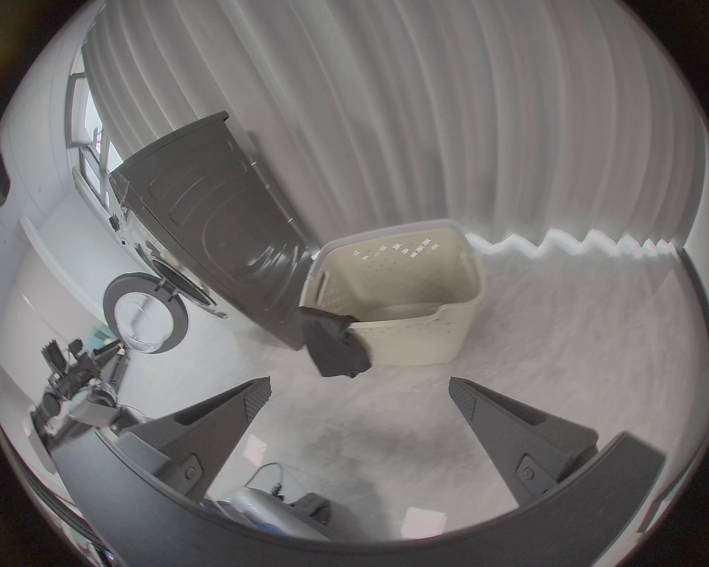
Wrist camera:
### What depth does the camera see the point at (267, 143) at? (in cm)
Maybe 60.5 cm.

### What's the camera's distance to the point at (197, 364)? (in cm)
Maybe 95.5 cm.

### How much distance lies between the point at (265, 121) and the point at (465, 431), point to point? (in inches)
I'd say 47.3 in.

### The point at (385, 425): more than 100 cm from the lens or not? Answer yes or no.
No.

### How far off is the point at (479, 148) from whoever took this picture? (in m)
0.484 m.

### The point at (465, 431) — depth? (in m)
Estimated at 0.391 m.

